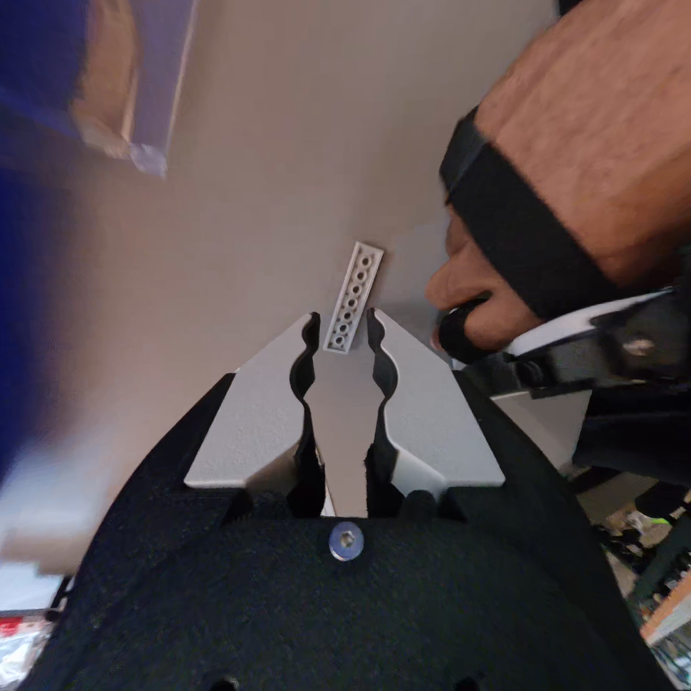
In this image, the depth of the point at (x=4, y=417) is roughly 14 centimeters.
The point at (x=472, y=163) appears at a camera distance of 11 centimeters.
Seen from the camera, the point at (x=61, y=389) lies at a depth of 15 centimeters.
